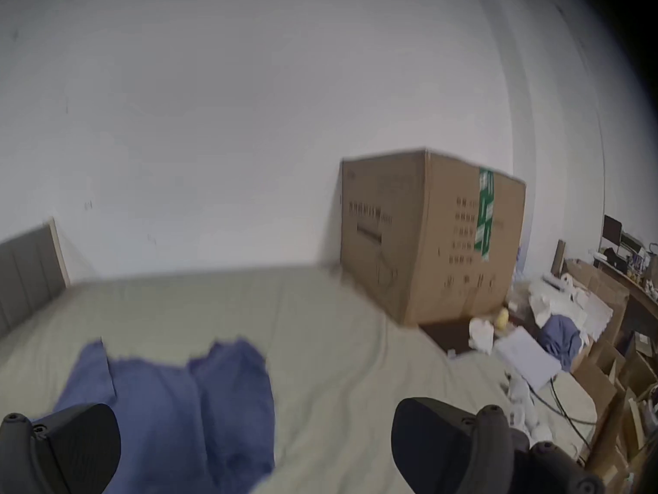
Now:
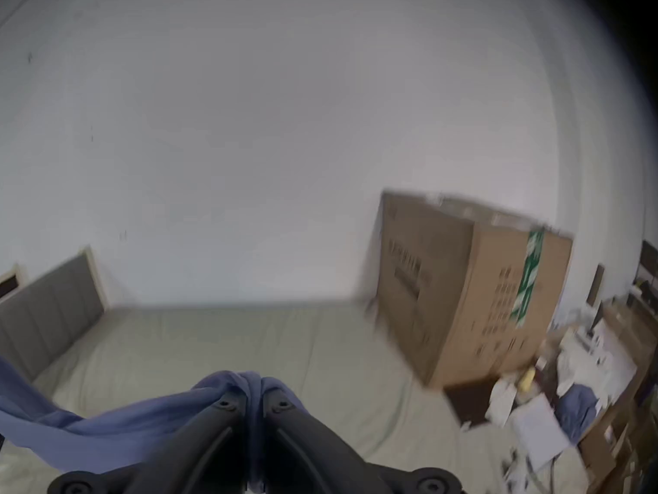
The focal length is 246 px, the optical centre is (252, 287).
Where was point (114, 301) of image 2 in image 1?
[75, 277]
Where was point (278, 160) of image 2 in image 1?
[243, 130]
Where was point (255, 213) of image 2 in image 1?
[220, 179]
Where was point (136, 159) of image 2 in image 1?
[108, 130]
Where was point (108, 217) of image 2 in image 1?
[75, 188]
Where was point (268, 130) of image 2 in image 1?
[235, 103]
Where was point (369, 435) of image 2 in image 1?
[351, 365]
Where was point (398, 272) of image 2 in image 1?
[359, 228]
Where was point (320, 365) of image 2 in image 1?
[289, 311]
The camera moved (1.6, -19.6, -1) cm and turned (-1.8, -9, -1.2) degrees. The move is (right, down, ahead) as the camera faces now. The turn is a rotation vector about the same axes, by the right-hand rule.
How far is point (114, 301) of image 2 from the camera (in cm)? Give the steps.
Same point in image 1: (75, 277)
Lens distortion: too large to triangulate
Depth by eye ≈ 133.8 cm
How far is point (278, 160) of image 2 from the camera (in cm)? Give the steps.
Same point in image 1: (243, 130)
Lens distortion: too large to triangulate
Depth by eye ≈ 92.9 cm
